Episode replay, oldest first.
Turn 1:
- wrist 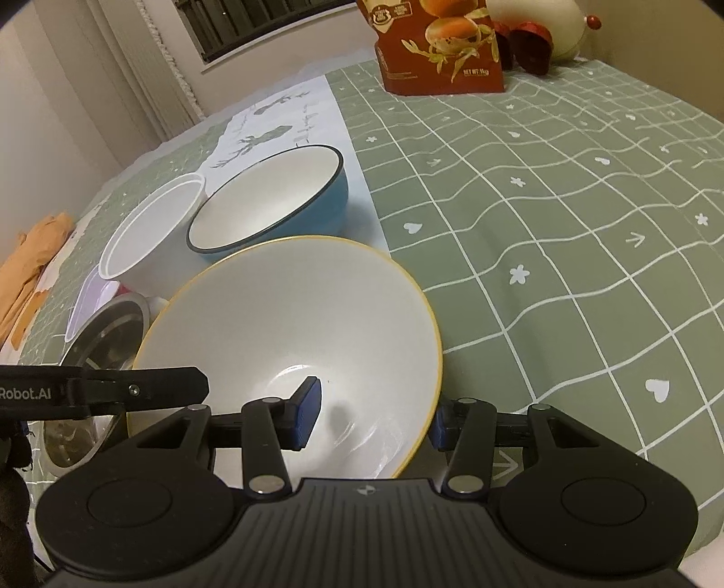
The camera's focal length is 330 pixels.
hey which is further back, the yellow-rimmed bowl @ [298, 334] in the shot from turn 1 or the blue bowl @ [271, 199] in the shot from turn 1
the blue bowl
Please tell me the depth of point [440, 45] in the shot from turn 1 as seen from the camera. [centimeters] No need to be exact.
40 centimeters
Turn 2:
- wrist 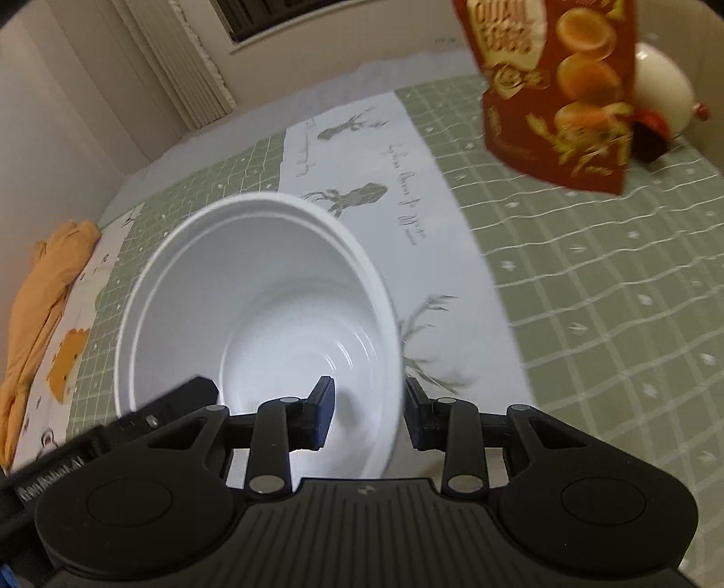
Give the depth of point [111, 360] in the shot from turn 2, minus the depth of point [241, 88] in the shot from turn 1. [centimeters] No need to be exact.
-123 centimeters
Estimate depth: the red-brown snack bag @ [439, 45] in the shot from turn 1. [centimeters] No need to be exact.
40 centimeters
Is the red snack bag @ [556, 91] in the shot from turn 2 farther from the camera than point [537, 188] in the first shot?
yes
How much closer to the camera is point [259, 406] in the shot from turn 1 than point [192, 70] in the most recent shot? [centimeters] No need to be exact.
137 centimeters
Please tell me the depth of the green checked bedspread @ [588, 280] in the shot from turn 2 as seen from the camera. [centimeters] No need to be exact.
33 centimeters
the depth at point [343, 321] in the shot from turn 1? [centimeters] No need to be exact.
15 centimeters
